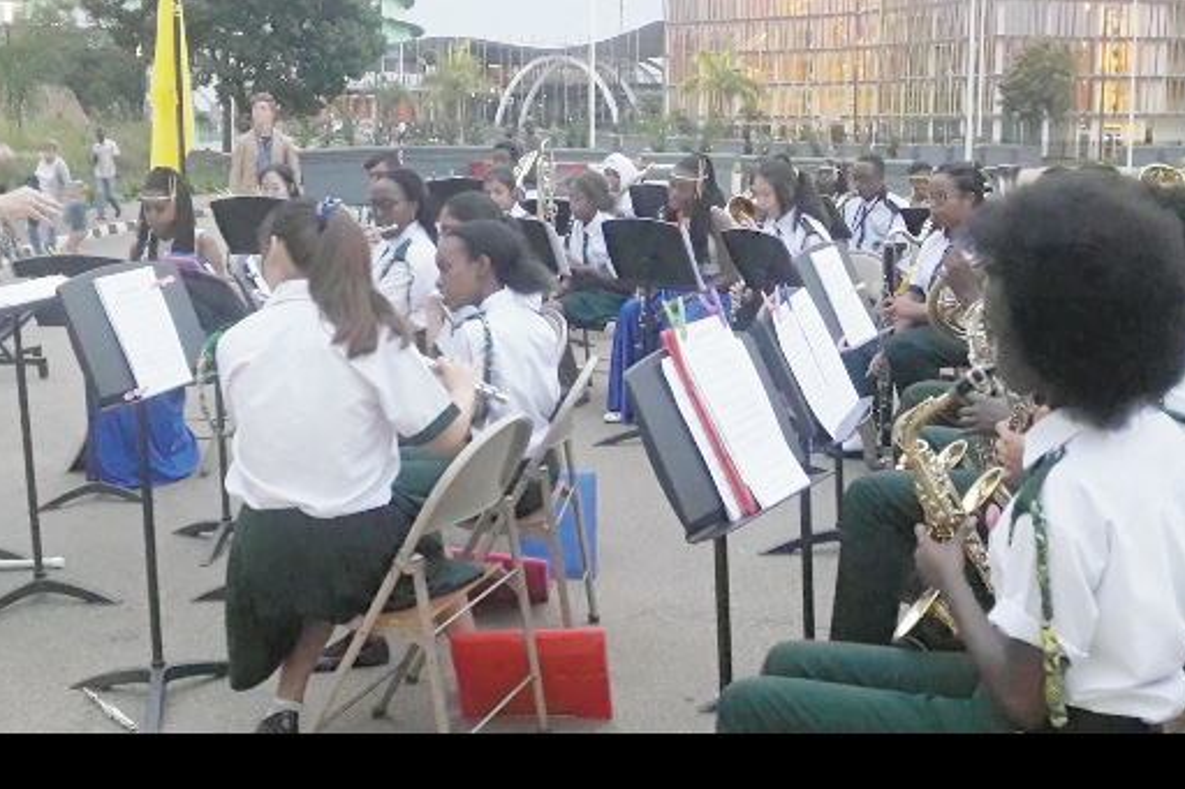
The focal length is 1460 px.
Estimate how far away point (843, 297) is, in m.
5.453
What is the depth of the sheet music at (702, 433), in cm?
334.0
